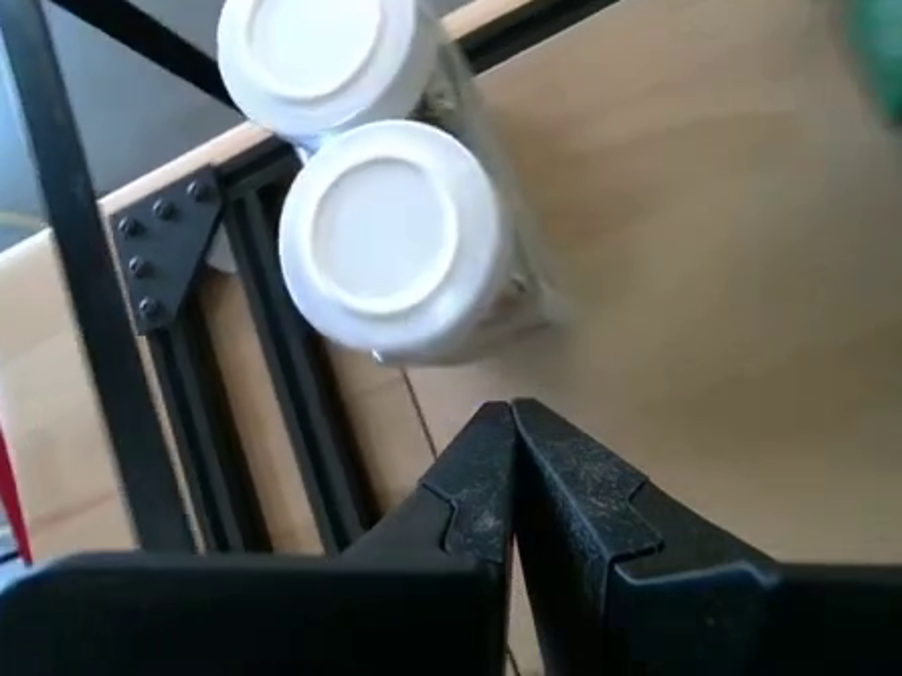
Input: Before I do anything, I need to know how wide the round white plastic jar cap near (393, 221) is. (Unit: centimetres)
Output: That'd be about 4.5cm.
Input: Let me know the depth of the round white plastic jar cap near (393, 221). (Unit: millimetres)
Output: Maybe 123mm.
